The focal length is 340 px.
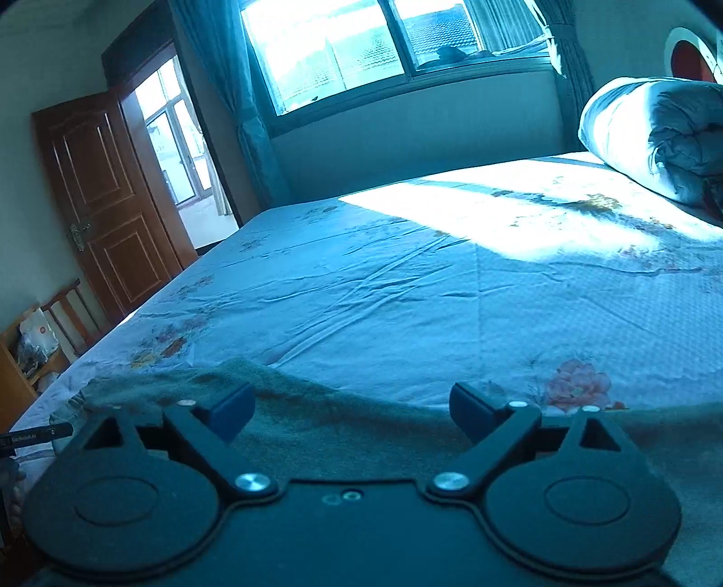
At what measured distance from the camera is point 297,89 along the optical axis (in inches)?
67.75

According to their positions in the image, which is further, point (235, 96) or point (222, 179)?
point (222, 179)

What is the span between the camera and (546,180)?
72.6cm

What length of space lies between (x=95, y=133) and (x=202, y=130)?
2.970 feet

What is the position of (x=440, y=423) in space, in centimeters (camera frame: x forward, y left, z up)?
(24.6, -6.7, -9.1)

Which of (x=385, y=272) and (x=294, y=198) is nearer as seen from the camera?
(x=385, y=272)

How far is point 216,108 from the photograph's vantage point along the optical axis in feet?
5.26

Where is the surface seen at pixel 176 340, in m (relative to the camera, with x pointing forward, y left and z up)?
(0.588, 0.343, -0.063)

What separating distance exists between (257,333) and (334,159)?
143.6 centimetres

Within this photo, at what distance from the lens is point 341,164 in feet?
5.48

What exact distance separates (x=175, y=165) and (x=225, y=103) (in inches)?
108.11

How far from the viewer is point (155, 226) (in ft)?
7.19

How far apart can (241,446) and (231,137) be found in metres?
1.89

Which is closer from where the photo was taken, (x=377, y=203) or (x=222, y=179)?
(x=377, y=203)

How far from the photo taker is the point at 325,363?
1.223 feet

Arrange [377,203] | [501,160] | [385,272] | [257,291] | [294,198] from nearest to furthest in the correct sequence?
1. [385,272]
2. [257,291]
3. [377,203]
4. [501,160]
5. [294,198]

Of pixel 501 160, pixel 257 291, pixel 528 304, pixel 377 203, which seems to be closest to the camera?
pixel 528 304

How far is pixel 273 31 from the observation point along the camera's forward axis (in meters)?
1.52

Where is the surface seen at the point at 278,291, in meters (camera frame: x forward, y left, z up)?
(0.610, 0.139, 0.029)

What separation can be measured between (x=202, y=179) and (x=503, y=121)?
11.812 feet

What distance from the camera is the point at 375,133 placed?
1.55 meters

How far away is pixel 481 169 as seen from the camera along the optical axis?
3.360 feet

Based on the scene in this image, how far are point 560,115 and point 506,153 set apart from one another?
376 millimetres
